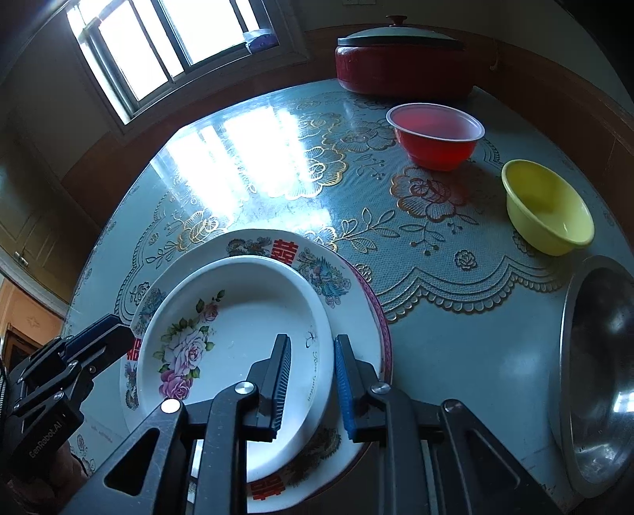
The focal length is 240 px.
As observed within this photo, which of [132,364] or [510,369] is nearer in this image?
[510,369]

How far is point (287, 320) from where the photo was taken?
160 millimetres

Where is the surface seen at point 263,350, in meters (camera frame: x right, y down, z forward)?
(-0.033, 0.050, 0.157)

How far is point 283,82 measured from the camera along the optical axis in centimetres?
101.0

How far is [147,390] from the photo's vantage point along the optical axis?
0.14m

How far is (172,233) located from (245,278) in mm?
202

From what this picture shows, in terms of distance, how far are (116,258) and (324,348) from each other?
39.9 cm

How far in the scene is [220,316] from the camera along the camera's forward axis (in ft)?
0.58

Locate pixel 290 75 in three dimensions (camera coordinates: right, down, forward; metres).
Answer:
(-0.114, -1.078, 0.970)

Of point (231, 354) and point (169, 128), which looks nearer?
point (231, 354)

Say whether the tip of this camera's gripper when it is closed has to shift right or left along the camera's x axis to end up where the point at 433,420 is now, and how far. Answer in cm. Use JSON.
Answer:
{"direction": "right", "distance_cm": 3.9}

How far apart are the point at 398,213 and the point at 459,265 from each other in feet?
0.25

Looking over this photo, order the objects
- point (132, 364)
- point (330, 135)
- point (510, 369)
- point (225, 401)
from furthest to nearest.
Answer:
point (330, 135)
point (132, 364)
point (510, 369)
point (225, 401)

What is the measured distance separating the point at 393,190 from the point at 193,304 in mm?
222

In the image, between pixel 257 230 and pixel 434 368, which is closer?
pixel 434 368

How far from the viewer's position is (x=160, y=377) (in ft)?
0.49

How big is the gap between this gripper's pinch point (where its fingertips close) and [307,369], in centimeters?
2.3

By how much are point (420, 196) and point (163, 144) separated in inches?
68.82

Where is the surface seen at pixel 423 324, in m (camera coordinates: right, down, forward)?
(0.080, 0.035, 0.160)

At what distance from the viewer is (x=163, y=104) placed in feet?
3.35

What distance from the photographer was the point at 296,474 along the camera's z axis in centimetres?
9.4

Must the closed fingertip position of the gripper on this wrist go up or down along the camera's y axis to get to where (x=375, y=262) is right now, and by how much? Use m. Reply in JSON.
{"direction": "up", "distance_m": 0.048}

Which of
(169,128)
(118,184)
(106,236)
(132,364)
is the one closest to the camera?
(132,364)

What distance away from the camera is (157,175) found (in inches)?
17.94

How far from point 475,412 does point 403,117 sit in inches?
12.46

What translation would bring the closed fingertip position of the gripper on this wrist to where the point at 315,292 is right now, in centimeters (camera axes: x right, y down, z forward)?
(0.1, -2.7, 1.5)

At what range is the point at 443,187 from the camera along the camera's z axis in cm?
22.4
